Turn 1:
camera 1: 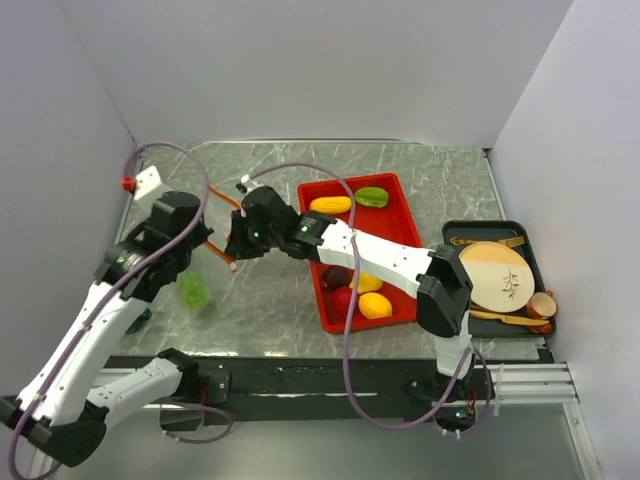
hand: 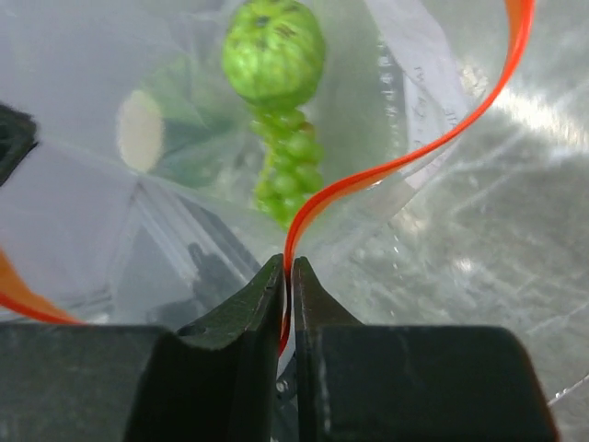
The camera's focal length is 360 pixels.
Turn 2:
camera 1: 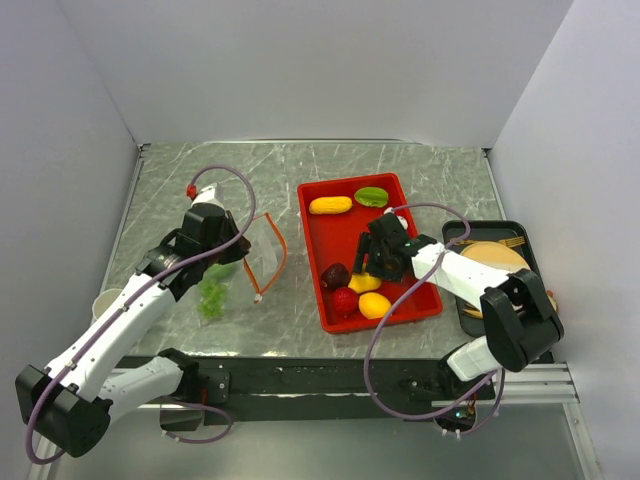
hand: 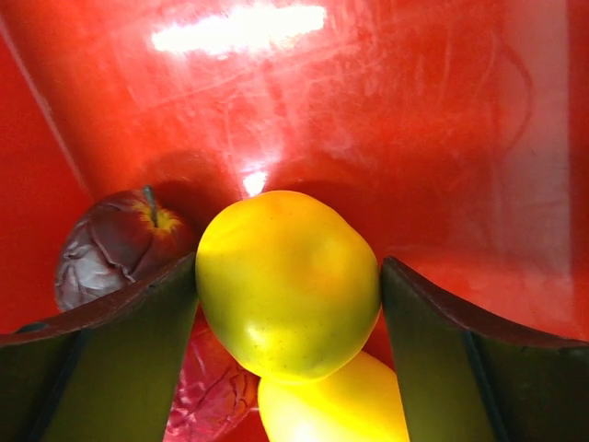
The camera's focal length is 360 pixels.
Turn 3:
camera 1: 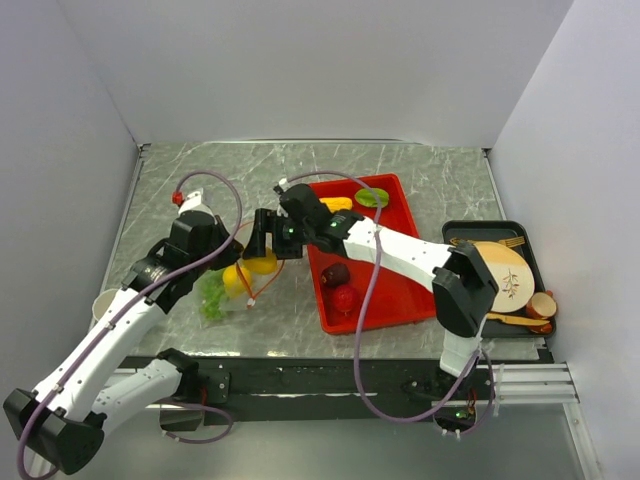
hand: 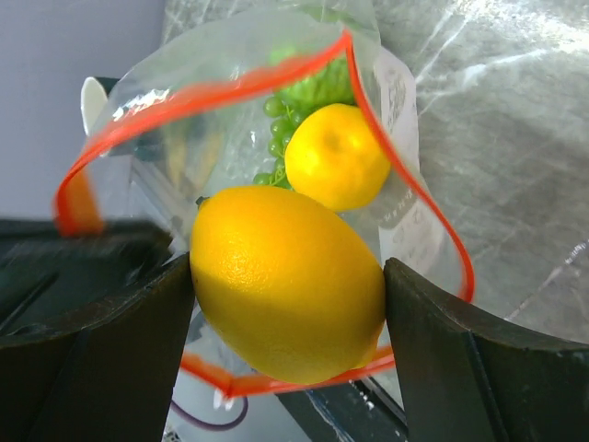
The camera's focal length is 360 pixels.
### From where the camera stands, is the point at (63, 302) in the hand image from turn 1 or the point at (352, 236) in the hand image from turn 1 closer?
point at (352, 236) in the hand image from turn 1

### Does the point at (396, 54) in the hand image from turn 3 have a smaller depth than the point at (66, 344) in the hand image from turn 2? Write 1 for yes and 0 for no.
0

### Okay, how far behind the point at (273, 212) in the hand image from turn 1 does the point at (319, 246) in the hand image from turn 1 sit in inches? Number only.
3.4

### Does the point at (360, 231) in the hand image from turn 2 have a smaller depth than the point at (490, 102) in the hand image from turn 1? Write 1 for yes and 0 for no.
1

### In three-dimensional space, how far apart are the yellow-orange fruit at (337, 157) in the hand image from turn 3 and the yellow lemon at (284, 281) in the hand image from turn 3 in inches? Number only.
5.1

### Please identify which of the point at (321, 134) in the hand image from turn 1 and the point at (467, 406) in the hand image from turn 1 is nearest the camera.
point at (467, 406) in the hand image from turn 1

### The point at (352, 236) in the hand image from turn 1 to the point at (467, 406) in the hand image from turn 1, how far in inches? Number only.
12.8

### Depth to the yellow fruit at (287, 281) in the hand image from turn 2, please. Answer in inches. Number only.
4.7

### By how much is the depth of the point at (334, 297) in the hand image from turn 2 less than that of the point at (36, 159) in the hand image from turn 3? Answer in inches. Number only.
14.3

